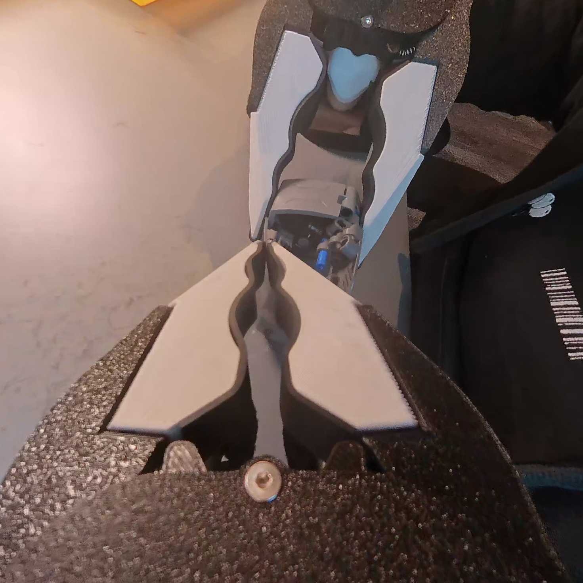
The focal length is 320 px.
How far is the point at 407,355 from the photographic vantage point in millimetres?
83

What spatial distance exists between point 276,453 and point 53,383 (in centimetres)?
12.4

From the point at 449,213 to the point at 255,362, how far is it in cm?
20.1

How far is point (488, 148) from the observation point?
1.717m

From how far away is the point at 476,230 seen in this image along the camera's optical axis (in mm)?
233

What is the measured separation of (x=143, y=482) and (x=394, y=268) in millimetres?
242

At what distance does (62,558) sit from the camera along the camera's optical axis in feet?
0.142

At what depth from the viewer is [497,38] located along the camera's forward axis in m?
0.260

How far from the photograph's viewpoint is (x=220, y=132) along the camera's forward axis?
10.47 inches

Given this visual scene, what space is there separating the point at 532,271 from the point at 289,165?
19.1 cm

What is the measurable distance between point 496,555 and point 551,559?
0.035ft

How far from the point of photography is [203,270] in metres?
0.212

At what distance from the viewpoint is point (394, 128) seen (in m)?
0.156

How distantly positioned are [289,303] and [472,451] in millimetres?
57

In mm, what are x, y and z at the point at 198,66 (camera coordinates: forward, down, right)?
(291, -215, -90)

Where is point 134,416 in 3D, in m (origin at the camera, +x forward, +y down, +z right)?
(0.065, 0.026, -0.032)

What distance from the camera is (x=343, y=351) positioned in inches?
3.28

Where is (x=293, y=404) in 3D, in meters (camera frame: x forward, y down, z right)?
(0.074, 0.026, 0.000)
